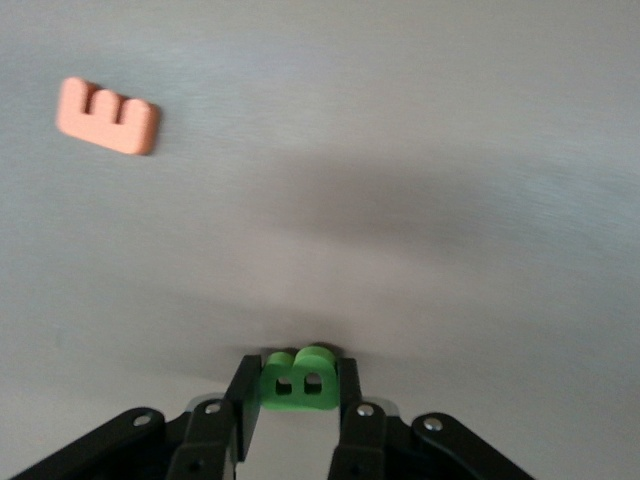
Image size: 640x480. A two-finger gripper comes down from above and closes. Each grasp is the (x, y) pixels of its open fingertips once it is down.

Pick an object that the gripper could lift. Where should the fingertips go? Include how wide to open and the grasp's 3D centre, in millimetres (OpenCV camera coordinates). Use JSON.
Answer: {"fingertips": [[100, 173], [121, 59]], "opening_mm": 43, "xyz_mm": [-79, -47, 143]}

